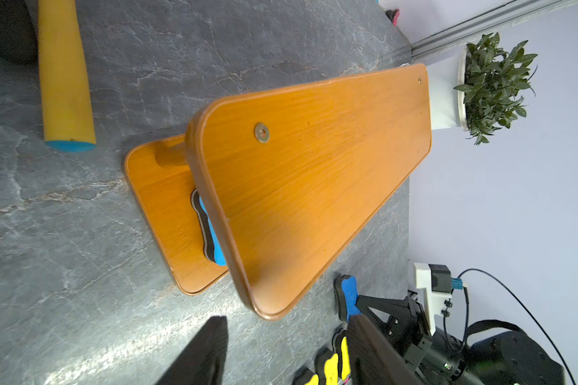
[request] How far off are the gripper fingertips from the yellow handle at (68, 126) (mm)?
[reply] I estimate 170 millimeters.
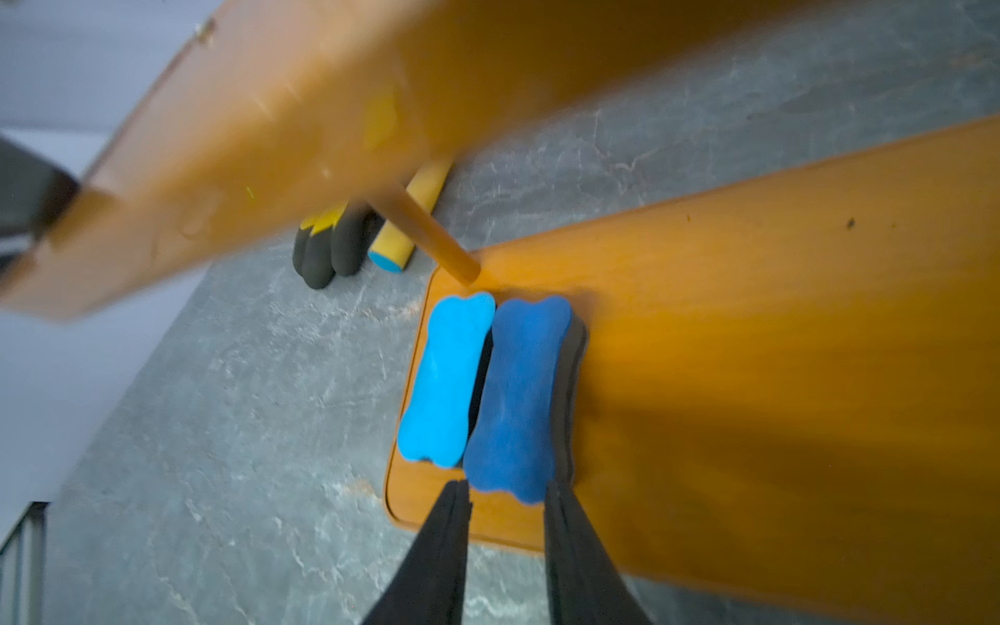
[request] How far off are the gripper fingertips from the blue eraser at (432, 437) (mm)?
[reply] I estimate 52 millimeters.
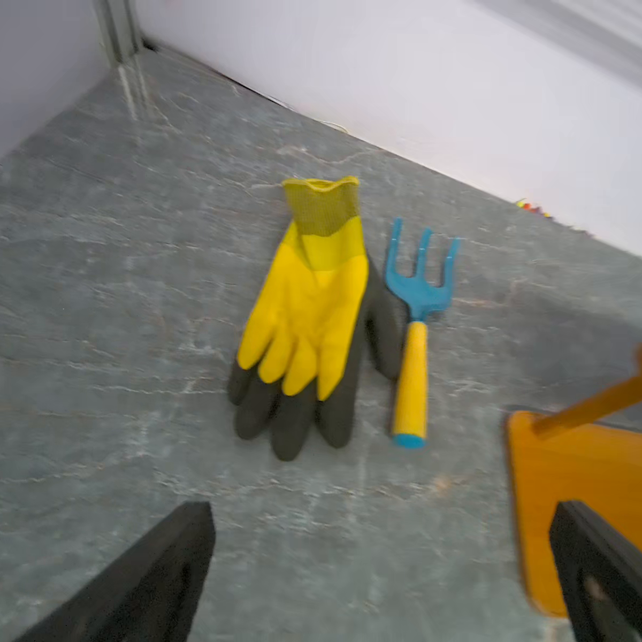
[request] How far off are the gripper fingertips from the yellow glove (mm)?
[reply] I estimate 222 millimeters.
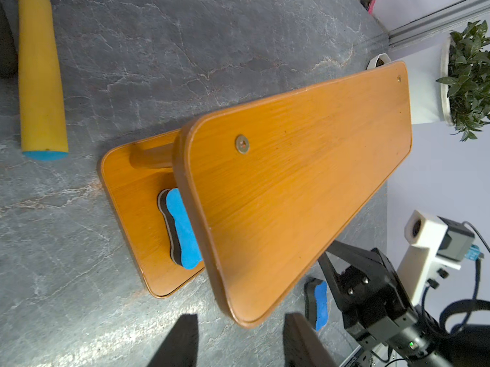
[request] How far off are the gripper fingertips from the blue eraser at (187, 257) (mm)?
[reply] I estimate 129 millimeters.
